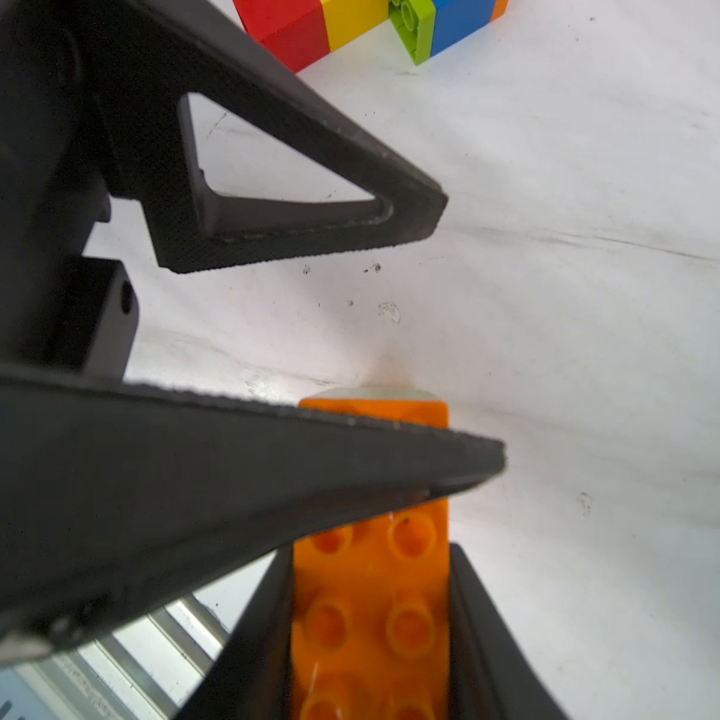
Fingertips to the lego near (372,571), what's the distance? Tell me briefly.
The lego near (372,571) is located 21 mm from the end effector's fingertips.
